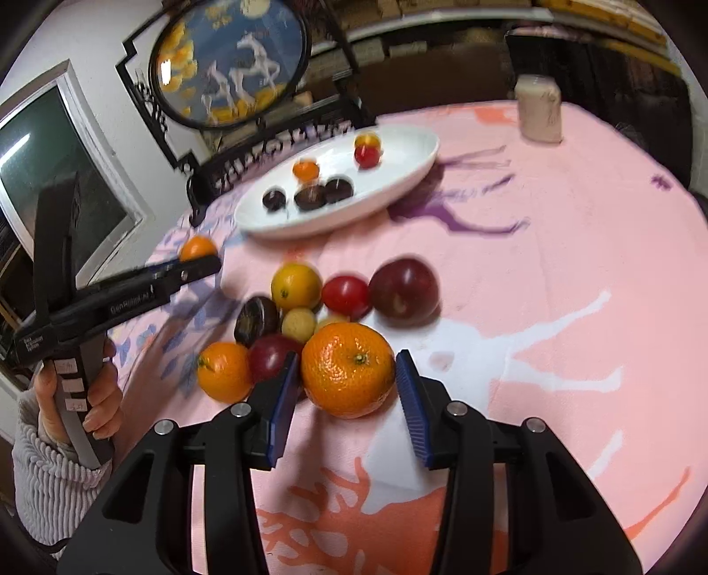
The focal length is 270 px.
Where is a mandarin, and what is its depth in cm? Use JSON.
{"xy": [348, 369], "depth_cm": 11.2}
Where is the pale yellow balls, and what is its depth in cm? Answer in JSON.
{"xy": [299, 321], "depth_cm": 16.4}
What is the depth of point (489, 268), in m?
0.16
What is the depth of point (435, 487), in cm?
9.2
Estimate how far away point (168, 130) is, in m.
1.00
